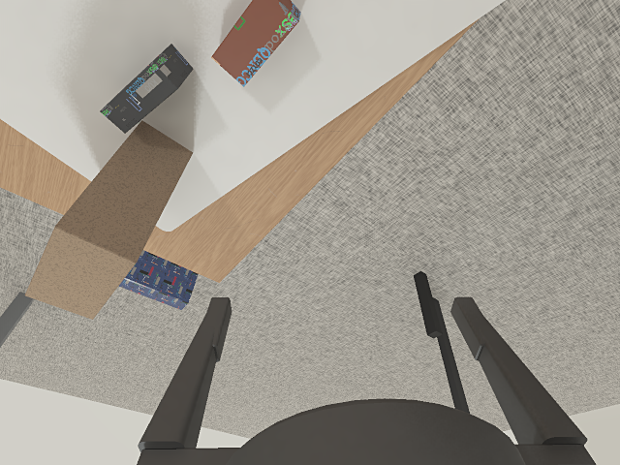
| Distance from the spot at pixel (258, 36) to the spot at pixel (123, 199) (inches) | 7.4 |
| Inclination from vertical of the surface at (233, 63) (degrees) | 90 |
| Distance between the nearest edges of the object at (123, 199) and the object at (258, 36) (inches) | 4.8 |
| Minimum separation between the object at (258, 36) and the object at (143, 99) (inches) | 1.4 |
